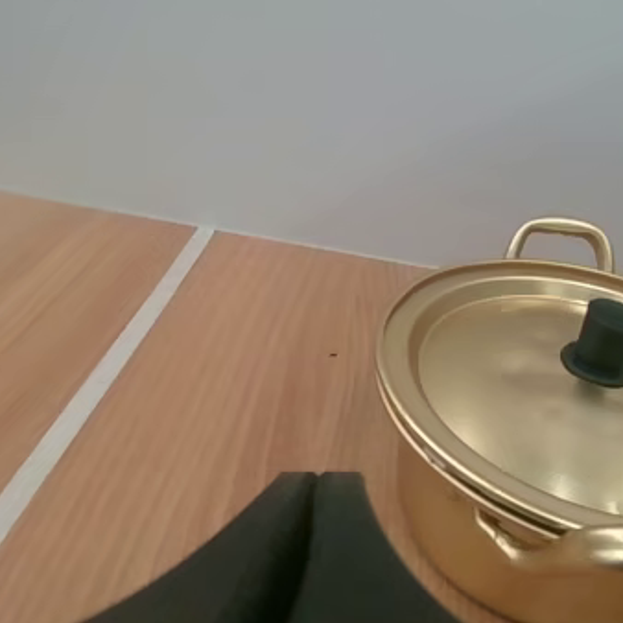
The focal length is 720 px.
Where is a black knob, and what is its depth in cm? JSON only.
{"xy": [614, 325], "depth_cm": 25.5}
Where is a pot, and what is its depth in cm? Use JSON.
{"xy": [611, 452], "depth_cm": 23.6}
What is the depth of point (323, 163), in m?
0.452
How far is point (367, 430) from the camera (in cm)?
33.8
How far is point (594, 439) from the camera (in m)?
0.240
